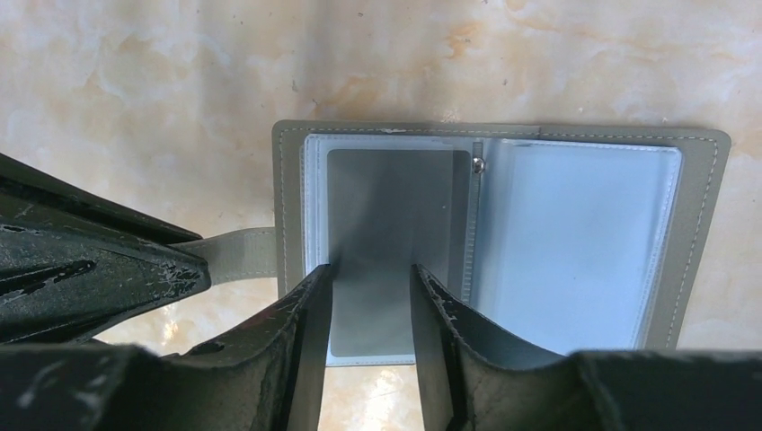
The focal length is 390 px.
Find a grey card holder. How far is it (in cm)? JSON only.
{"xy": [551, 215], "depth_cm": 14.5}
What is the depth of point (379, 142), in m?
0.141
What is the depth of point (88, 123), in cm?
20.4
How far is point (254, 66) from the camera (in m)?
0.171
